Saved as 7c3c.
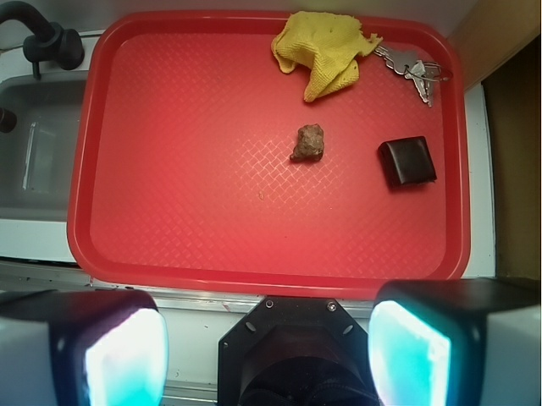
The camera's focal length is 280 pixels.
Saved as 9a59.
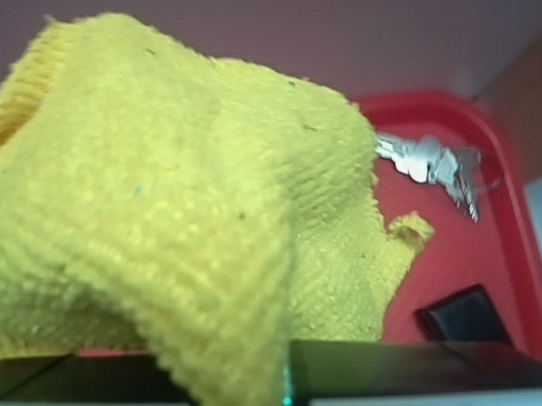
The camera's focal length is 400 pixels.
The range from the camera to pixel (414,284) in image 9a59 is 28 centimeters.
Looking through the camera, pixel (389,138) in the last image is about 30 centimeters away.
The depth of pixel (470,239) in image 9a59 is 29 centimeters.
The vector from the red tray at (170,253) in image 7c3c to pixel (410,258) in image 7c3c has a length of 25 centimeters.
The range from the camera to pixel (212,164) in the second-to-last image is 30 centimeters.
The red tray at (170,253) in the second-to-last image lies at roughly 29 centimeters from the camera.
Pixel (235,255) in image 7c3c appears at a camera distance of 29 centimeters.
